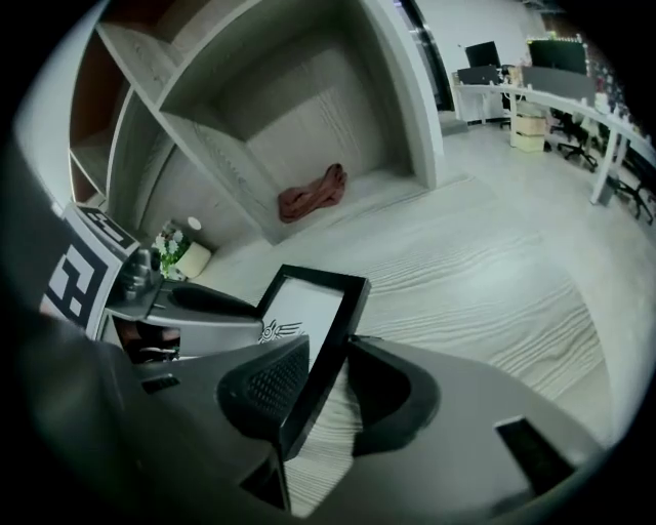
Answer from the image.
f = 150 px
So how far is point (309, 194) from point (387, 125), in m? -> 0.187 meters
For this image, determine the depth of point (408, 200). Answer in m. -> 0.178 meters
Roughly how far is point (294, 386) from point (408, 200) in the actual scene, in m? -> 0.224 meters
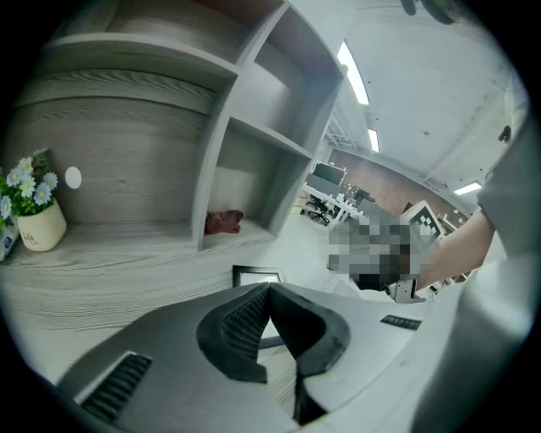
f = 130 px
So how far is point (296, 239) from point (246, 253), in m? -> 0.220 meters
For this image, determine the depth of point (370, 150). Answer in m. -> 3.751 meters
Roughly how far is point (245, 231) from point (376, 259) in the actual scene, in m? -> 0.340 meters
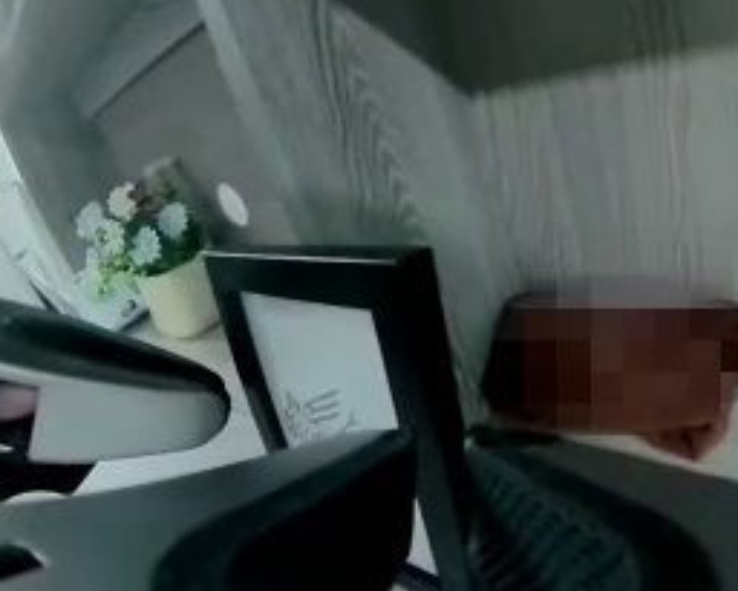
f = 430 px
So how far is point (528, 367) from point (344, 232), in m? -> 0.128 meters
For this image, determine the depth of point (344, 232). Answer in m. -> 0.160 meters
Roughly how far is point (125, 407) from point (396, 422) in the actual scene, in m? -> 0.093 meters
